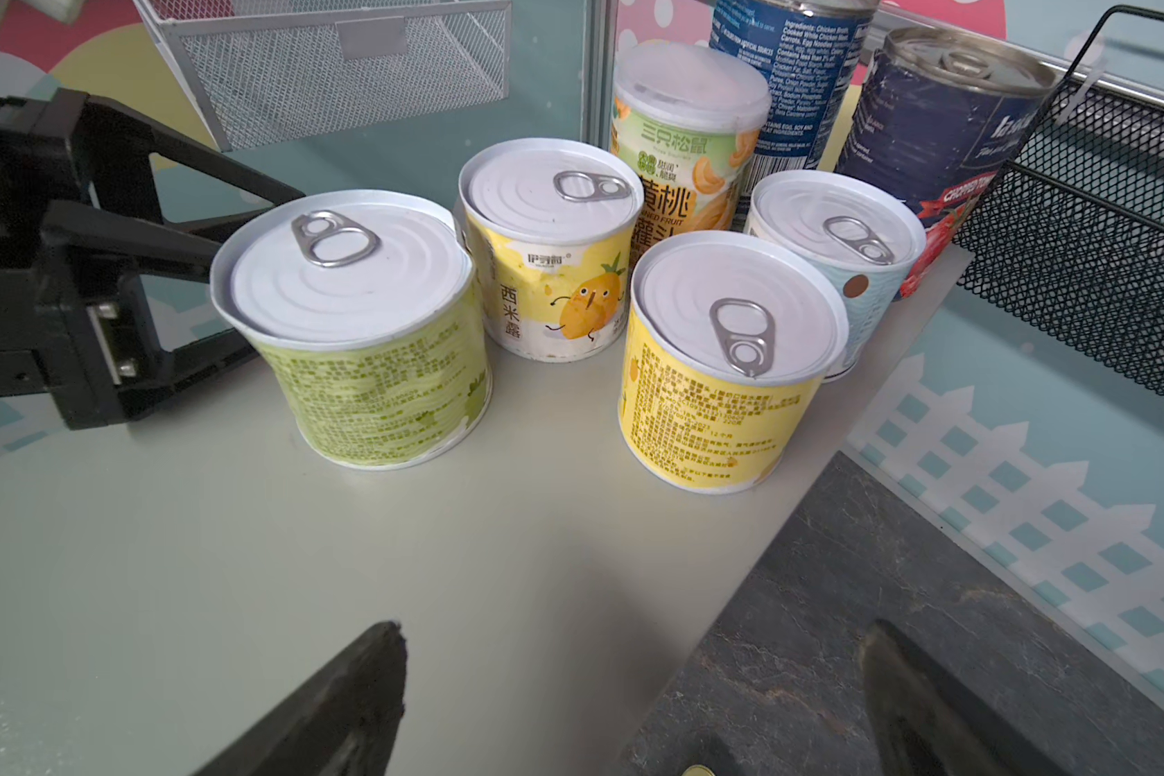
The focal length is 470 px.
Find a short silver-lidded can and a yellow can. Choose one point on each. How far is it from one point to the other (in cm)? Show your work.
Short silver-lidded can: pixel (826, 214), depth ≈ 20.7 cm
Yellow can: pixel (548, 194), depth ≈ 19.0 cm
Difference across the image ≈ 12.0 cm
Depth difference = 20.7 − 19.0 = 1.7 cm
Straight-line distance = √(difference across the image² + depth difference²) = √(12.0² + 1.7²) = 12.1 cm
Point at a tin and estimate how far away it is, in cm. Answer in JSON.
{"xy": [340, 281], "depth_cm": 14.4}
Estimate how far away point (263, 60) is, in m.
0.32
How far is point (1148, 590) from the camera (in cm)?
49.1
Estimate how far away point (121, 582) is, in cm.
14.1
